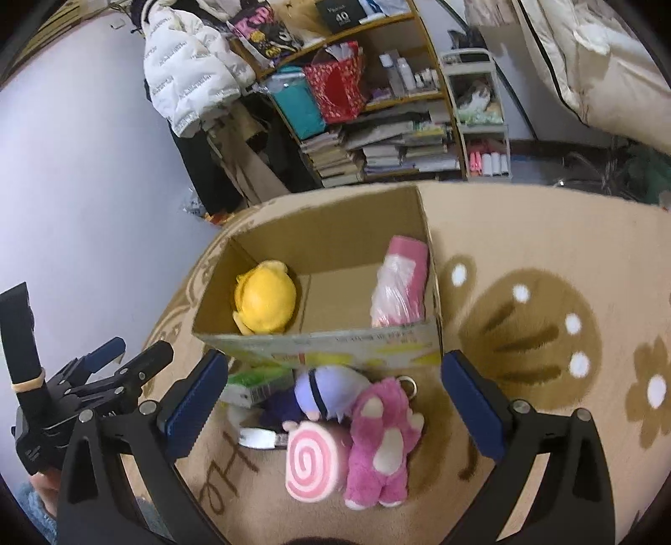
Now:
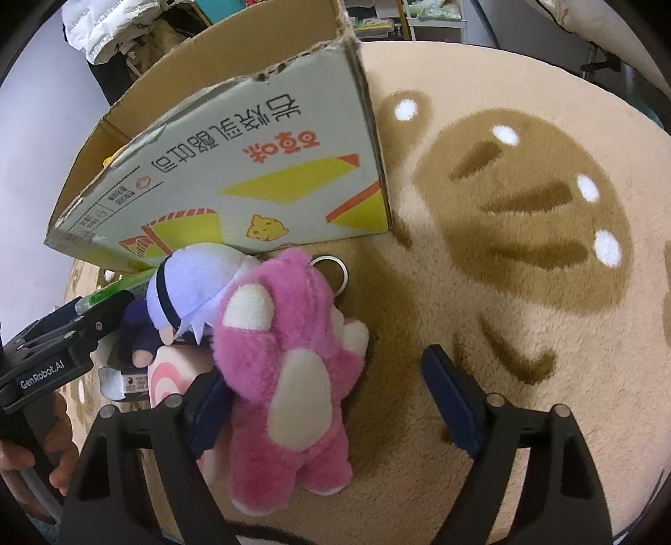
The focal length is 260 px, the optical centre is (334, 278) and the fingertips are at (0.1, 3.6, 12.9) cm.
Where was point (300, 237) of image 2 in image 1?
[392, 366]
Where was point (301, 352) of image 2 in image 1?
[393, 428]
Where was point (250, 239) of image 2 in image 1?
[363, 365]
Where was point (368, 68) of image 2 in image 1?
[434, 226]
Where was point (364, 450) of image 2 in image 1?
[415, 483]
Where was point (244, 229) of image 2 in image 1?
[362, 361]
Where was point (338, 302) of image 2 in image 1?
[409, 403]
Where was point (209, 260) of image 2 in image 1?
[346, 379]
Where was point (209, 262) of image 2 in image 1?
[346, 381]
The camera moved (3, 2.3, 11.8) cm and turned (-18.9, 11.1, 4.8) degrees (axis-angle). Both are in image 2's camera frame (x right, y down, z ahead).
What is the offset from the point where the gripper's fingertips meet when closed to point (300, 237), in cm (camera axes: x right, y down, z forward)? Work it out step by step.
Match in image 1: (392, 366)
Lens distortion: too large to triangulate
Depth by eye: about 14.3 cm
Right of the camera = (x - centre x) * depth / focal length = (300 - 334) * 14.3 / 260 = -1.9 cm
Down from the camera = (y - centre y) * depth / focal length = (237 - 278) * 14.3 / 260 = -2.3 cm
From the fingertips = (right, down, depth) - fingertips = (-1.9, -2.3, 14.3) - (0.1, 3.6, 12.9) = (-2.0, -5.9, 1.4) cm
Between the fingers? no
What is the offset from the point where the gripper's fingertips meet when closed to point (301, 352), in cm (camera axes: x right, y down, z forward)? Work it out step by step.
Match in image 1: (393, 428)
Lens distortion: too large to triangulate
Depth by eye: about 9.3 cm
Right of the camera = (x - centre x) * depth / focal length = (301 - 334) * 9.3 / 260 = -1.2 cm
Down from the camera = (y - centre y) * depth / focal length = (352 - 278) * 9.3 / 260 = 2.6 cm
From the fingertips = (right, down, depth) - fingertips = (-1.2, 2.6, 9.3) - (0.1, 3.6, 12.9) = (-1.3, -1.0, -3.6) cm
Between the fingers? no
